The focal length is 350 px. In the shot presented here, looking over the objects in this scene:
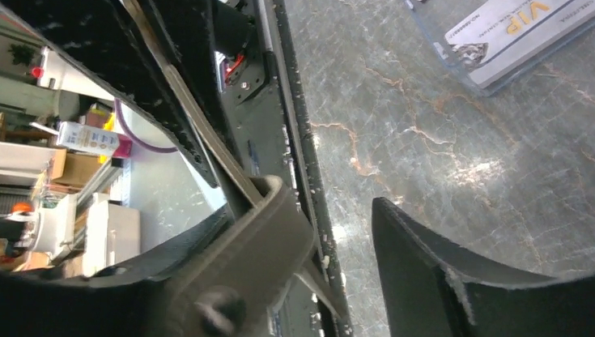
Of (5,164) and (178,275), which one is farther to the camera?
(5,164)

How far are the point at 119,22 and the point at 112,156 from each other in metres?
0.748

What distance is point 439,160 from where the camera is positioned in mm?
269

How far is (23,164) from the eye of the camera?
2.951 m

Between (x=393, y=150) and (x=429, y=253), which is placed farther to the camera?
(x=393, y=150)

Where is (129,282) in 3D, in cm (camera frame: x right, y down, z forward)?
(-3.0, 2.0, 6.3)

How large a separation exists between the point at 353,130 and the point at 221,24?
243 millimetres

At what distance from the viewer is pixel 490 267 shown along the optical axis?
0.075m

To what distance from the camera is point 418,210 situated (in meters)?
0.275

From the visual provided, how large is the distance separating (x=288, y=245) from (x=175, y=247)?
3.0cm

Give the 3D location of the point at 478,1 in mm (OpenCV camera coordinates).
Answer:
(143, -132, 266)

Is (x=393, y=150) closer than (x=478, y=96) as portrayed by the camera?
No

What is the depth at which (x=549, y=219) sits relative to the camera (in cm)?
21.1

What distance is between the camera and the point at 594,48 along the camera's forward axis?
0.682ft

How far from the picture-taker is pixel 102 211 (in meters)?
0.637

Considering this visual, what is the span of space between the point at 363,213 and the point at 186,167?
346 millimetres

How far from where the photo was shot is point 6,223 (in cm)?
87.7

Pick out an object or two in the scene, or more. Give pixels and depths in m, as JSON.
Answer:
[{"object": "whitish credit card", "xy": [521, 5], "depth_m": 0.234}]
